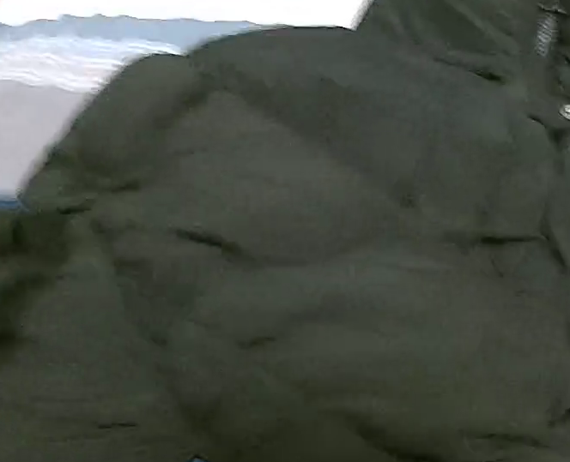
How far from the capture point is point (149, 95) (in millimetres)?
275

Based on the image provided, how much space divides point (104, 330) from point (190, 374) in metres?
0.04

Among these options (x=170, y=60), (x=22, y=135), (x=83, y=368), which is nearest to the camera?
(x=83, y=368)

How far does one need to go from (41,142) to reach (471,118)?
0.34 m

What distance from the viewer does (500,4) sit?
0.895ft

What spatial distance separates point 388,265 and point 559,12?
212 millimetres

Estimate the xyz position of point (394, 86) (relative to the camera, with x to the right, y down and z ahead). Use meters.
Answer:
(0.053, -0.076, 0.264)

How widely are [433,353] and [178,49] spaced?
375 millimetres

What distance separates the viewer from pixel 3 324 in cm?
19.2

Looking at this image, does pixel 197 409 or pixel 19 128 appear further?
pixel 19 128

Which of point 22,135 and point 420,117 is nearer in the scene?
point 420,117

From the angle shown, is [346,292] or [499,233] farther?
[499,233]

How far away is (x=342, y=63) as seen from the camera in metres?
0.28

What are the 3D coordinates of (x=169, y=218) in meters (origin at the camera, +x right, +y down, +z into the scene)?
(-0.044, -0.006, 0.198)

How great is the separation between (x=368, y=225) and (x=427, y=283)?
1.34 inches

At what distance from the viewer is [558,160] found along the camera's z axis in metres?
0.22

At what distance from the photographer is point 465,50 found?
28.0cm

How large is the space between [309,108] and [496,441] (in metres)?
0.19

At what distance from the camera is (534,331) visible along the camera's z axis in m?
0.15

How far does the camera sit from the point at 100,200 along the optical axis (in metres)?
0.22

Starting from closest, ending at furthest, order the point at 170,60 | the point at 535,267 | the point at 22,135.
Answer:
1. the point at 535,267
2. the point at 170,60
3. the point at 22,135

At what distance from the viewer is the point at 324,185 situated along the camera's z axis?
0.20 m

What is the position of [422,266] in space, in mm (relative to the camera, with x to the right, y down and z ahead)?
(44, 11, 165)
